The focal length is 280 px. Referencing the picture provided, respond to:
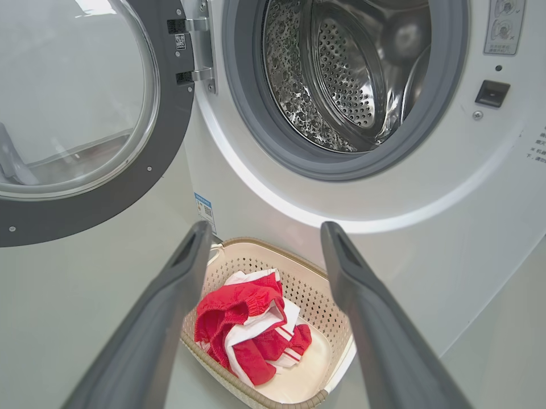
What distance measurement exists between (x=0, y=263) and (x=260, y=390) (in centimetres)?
70.2

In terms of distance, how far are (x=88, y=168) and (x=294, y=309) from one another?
40.6 cm

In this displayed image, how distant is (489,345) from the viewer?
1.795ft

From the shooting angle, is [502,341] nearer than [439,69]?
No

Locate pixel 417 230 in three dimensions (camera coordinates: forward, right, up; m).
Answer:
(0.344, 0.172, -0.031)

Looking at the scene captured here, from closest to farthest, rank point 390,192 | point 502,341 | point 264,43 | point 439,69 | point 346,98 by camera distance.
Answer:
point 439,69
point 390,192
point 264,43
point 502,341
point 346,98

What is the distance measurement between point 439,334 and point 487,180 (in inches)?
9.48

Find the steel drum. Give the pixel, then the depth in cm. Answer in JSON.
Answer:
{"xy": [347, 74], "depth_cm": 67.2}

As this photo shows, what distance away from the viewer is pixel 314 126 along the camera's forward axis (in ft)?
2.257

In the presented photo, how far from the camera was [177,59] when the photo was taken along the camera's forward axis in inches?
16.06

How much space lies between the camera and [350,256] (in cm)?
8.8

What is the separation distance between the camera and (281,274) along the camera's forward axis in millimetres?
537

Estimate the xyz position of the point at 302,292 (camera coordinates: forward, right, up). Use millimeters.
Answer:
(523, 54, -163)

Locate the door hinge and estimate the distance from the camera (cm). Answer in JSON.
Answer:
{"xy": [195, 51], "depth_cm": 42.8}

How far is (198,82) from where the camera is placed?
18.48 inches

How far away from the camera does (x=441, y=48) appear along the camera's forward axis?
257mm

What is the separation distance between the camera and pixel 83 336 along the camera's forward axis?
0.506 m

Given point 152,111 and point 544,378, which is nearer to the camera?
point 152,111

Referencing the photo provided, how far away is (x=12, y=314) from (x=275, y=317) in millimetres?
561
